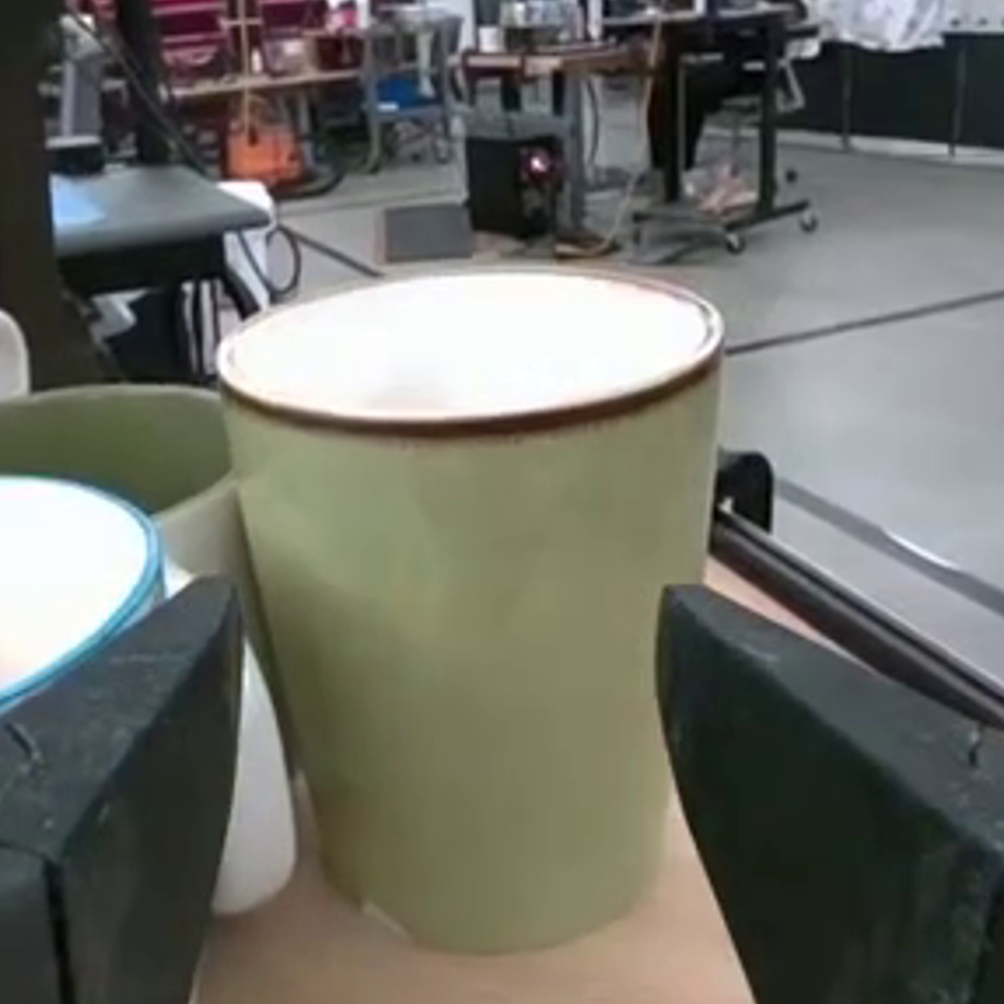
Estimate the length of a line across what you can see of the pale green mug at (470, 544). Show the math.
True size ≈ 13.6 cm
Edge pixels: (470, 271), (470, 949)
Apparent size = 949 - 271 = 678 px
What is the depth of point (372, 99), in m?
5.37
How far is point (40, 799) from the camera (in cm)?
6.6
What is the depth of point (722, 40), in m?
4.79
